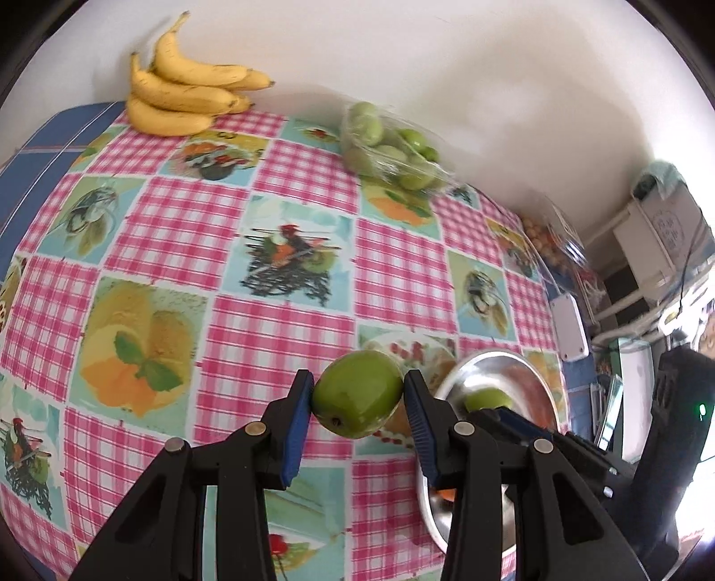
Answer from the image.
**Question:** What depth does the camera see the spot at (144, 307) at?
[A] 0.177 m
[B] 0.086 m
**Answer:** A

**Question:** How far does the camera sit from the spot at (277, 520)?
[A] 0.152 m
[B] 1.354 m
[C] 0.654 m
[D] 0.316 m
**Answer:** A

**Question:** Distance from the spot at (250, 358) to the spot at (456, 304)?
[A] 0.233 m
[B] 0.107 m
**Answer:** A

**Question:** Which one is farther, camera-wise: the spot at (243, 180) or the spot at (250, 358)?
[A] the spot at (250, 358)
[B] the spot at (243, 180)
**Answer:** B

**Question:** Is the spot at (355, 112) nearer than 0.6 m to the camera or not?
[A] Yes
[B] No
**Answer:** A

